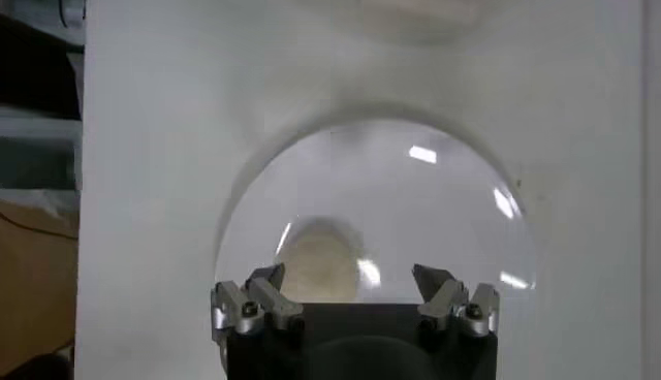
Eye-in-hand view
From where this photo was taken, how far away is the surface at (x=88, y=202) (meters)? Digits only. 0.300
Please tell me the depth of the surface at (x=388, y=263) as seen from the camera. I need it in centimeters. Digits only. 32.5
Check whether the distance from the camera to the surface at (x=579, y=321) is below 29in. Yes.
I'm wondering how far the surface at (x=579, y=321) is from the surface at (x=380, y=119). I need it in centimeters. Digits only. 29.1
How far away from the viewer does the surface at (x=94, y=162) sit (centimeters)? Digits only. 30.1
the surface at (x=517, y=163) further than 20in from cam No.
